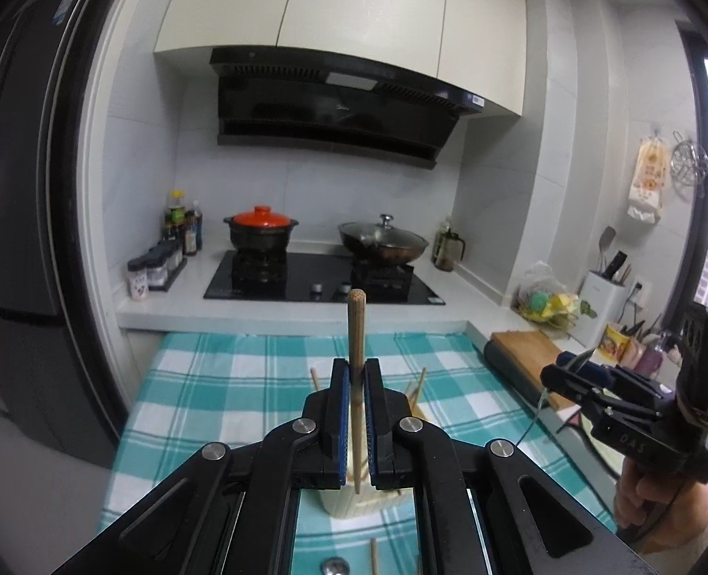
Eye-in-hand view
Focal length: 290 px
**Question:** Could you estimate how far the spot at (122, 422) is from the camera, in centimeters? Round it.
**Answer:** 63

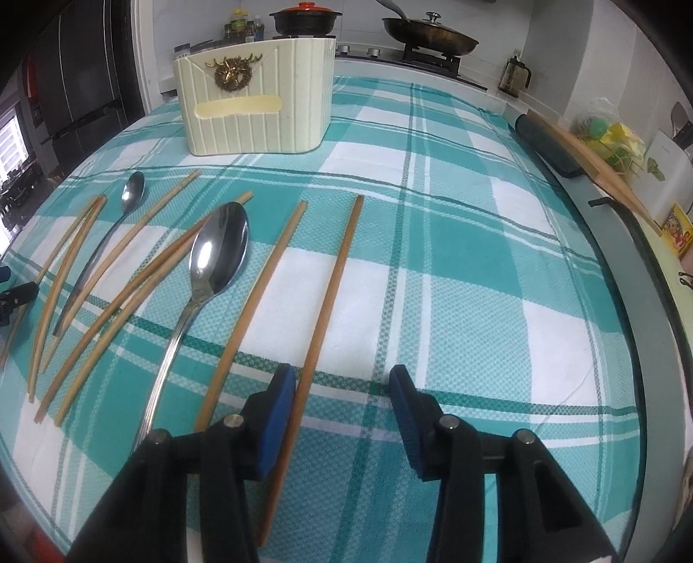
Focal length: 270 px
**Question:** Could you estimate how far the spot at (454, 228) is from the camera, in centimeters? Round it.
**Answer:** 19

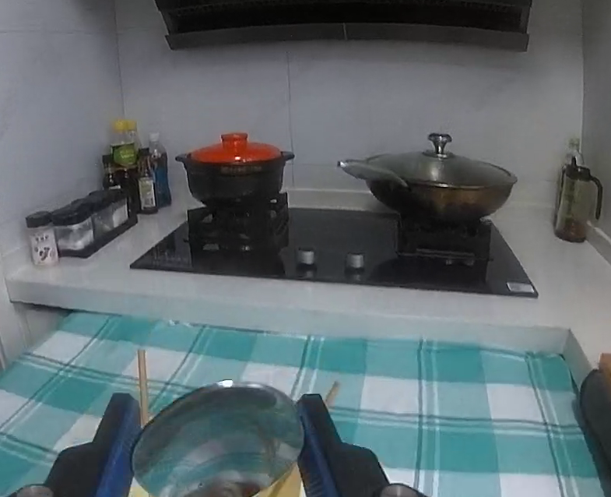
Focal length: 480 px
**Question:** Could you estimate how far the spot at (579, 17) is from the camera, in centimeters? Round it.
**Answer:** 97

